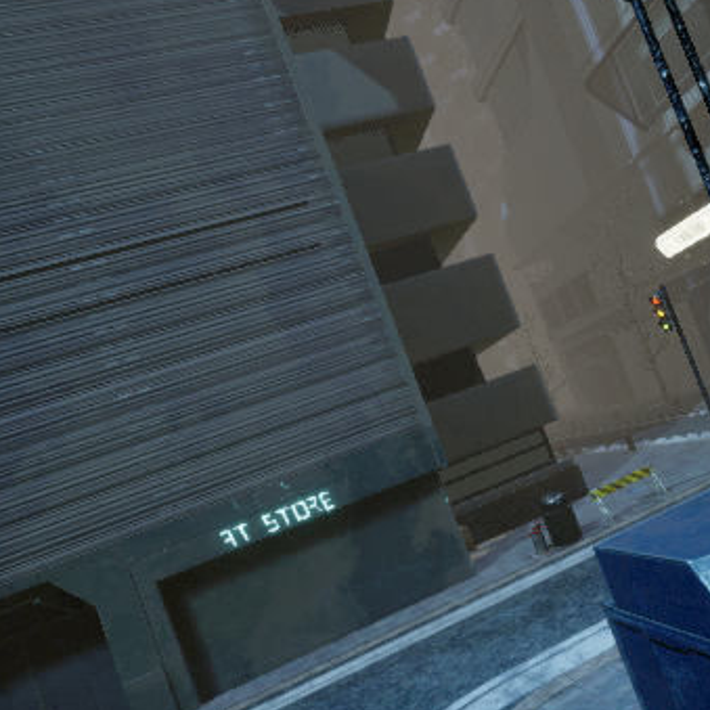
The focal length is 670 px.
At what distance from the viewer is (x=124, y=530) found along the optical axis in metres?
11.6

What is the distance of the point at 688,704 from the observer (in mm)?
2968

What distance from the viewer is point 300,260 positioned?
12.9m

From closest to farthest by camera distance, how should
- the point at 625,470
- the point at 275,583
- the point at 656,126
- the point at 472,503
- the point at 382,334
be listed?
the point at 275,583 < the point at 382,334 < the point at 472,503 < the point at 625,470 < the point at 656,126

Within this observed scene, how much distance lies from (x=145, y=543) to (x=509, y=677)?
22.2 feet

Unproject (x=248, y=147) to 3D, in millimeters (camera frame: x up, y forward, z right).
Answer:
(3824, 13210, -1860)

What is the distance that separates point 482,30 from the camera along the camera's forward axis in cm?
4483

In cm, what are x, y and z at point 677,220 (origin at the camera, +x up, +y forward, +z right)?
(633, 2995, 1531)

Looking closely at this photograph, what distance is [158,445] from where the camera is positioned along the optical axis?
1196 cm

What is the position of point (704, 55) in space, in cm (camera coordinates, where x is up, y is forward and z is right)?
(1278, 2718, 1499)

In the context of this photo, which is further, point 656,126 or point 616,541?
point 656,126

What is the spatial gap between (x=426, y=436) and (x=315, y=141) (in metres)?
6.05

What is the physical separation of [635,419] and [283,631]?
72.1 ft

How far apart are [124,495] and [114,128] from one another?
6447 millimetres

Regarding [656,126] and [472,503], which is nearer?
[472,503]

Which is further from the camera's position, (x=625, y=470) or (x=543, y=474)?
(x=625, y=470)

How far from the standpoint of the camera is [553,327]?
4724 cm

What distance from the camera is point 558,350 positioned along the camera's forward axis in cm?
4722

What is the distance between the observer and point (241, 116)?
13317 mm

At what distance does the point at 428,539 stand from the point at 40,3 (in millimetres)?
11839

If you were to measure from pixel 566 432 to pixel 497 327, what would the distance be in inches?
897

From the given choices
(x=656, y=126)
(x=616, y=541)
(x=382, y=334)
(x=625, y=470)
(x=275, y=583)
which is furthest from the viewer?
(x=656, y=126)

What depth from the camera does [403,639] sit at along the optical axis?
10.4 m
